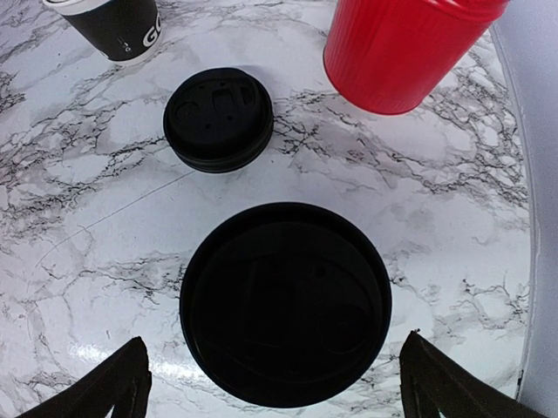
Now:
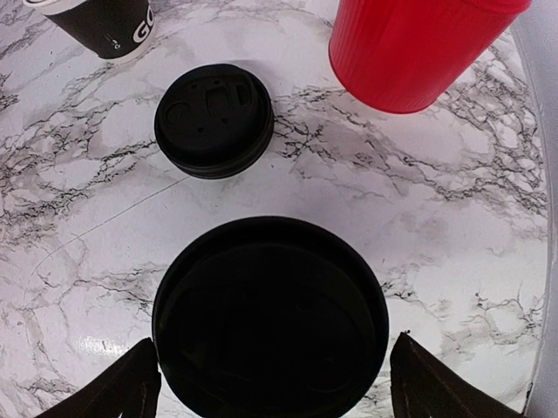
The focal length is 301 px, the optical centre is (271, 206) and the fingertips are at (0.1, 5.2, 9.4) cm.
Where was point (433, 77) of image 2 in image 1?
[418, 81]
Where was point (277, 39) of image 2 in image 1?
[276, 47]
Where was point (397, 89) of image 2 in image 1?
[385, 92]
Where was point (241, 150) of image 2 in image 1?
[244, 145]
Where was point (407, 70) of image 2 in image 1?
[394, 74]
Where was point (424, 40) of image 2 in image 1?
[408, 48]
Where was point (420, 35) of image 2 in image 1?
[405, 43]
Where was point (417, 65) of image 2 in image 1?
[402, 70]
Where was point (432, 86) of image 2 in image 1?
[417, 90]
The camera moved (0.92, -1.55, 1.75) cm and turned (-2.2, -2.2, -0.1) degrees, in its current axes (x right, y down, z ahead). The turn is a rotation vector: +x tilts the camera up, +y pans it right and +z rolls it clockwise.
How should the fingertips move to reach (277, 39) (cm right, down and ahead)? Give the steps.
Match in image 1: (276, 47)
Lens distortion: significant, but it mostly cancels in the depth
Corrected for the turn = (276, 47) rotated by (2.2, 2.2, 0.1) degrees = (288, 32)
Parallax in x = 288 - 277 = 11 px
Pixels from centre = 288 - 271 = 17 px
Depth = (focal length × move right - pixels from centre × move ahead) / parallax = (301 × 0.92 - 17 × 1.75) / 11 = (276.92 - 29.75) / 11 = 247.17 / 11 = 22.5 cm
Right of the camera ≈ 0.5 cm
Down from the camera ≈ -13.9 cm
Offset = (right, down, depth) - fingertips = (0.5, -13.9, 22.5) - (0.1, 5.2, 9.4) = (0.4, -19.1, 13.1) cm
Between the fingers? no
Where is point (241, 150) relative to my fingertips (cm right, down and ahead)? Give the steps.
Match in image 1: (244, 145)
Lens distortion: small
Corrected for the turn = (244, 145) rotated by (2.2, 2.2, 0.1) degrees = (256, 133)
Parallax in y = 133 - 150 = -17 px
Pixels from centre = 133 - 206 = -73 px
Depth = (focal length × move down - pixels from centre × move ahead) / parallax = (301 × (-1.55) - (-73) × 1.75) / (-17) = (-466.55 - (-127.75)) / (-17) = -338.8 / (-17) = 19.9 cm
Right of the camera ≈ -2.1 cm
Down from the camera ≈ -3.8 cm
Offset = (right, down, depth) - fingertips = (-2.1, -3.8, 19.9) - (0.1, 5.2, 9.4) = (-2.2, -9.0, 10.5) cm
Between the fingers? no
